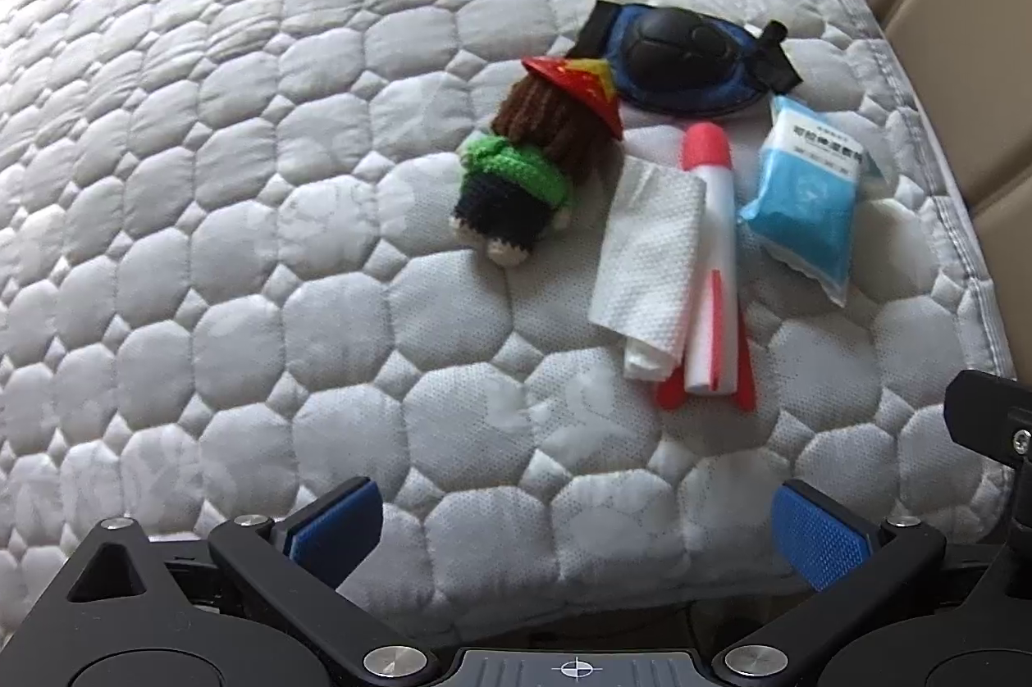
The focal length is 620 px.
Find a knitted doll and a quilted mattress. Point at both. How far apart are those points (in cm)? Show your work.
Knitted doll: pixel (557, 125), depth ≈ 32.7 cm
Quilted mattress: pixel (215, 47), depth ≈ 40.5 cm
Difference across the image ≈ 31.2 cm
Depth difference = 40.5 - 32.7 = 7.8 cm
Straight-line distance = √(difference across the image² + depth difference²) = √(31.2² + 7.8²) = 32.2 cm
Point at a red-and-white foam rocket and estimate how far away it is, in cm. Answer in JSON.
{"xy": [717, 358], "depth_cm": 30.8}
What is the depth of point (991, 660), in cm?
5.2
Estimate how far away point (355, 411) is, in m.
0.34
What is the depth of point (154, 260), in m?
0.36
